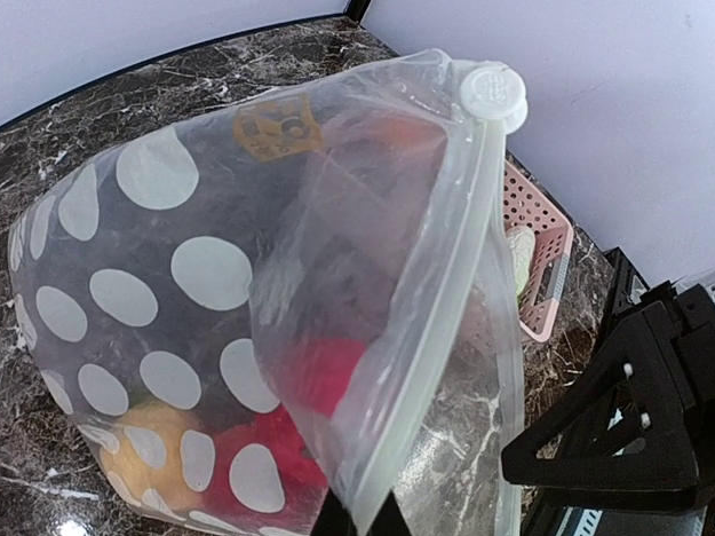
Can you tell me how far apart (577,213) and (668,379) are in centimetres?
69.5

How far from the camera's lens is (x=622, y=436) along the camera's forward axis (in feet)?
0.526

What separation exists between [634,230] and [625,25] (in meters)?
0.381

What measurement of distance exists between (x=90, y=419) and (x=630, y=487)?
9.56 inches

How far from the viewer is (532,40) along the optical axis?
0.558m

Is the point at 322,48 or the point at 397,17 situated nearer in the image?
the point at 322,48

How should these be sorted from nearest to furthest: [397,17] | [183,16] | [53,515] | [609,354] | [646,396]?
1. [646,396]
2. [609,354]
3. [53,515]
4. [183,16]
5. [397,17]

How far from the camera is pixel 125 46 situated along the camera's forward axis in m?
0.397

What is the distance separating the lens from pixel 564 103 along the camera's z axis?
59.0 centimetres

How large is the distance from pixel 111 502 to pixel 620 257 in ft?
2.781

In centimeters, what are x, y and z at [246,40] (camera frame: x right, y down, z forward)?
(-16.7, -34.5, 51.2)

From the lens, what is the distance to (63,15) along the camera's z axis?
0.288 meters

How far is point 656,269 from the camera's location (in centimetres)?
63.5

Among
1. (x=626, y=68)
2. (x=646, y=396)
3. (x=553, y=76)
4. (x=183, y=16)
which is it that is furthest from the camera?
(x=553, y=76)

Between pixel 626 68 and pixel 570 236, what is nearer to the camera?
pixel 570 236

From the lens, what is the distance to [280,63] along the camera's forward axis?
51.2 centimetres

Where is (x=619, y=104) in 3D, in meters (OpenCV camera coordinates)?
(0.448, -0.277, 0.527)

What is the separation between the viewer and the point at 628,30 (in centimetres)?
44.7

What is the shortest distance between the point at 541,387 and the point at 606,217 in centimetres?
42.5

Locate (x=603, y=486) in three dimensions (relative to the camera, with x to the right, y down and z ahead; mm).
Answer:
(82, 72, 99)

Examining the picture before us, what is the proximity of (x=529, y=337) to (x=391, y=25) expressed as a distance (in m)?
0.666

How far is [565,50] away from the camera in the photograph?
1.750ft

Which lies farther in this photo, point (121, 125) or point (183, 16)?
point (183, 16)
